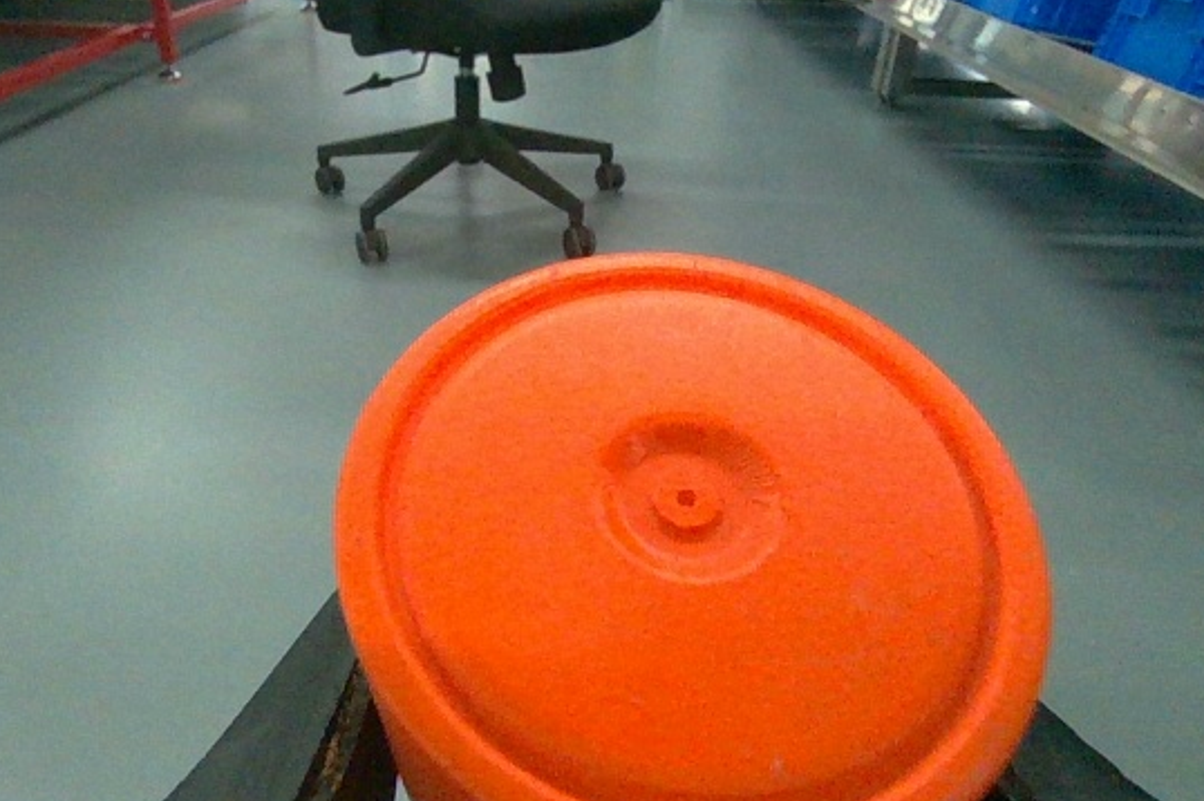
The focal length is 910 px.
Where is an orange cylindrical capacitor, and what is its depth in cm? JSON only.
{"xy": [690, 562], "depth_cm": 6.3}
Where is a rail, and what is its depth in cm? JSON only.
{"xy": [1030, 52], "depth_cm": 155.6}
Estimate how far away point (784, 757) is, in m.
0.06
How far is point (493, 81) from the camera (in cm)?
166.4
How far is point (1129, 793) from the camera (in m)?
0.07
